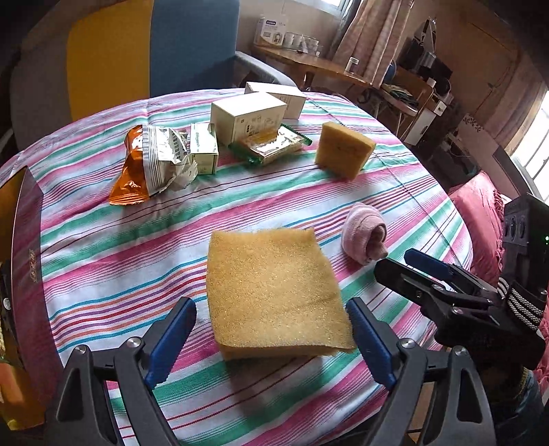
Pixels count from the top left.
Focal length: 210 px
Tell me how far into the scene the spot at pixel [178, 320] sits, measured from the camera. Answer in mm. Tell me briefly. Roughly 90 mm.
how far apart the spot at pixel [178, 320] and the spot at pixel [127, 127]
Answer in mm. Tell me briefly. I get 319 mm.
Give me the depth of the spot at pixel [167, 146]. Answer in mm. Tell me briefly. That's 164 mm.
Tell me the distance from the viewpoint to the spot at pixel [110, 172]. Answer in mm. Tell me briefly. That's 195 mm.
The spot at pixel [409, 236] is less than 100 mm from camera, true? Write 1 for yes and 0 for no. 0
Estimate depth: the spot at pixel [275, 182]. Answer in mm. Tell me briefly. The spot at pixel [275, 182] sits about 235 mm away.
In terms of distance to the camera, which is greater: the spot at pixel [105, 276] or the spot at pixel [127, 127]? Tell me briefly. The spot at pixel [127, 127] is farther.
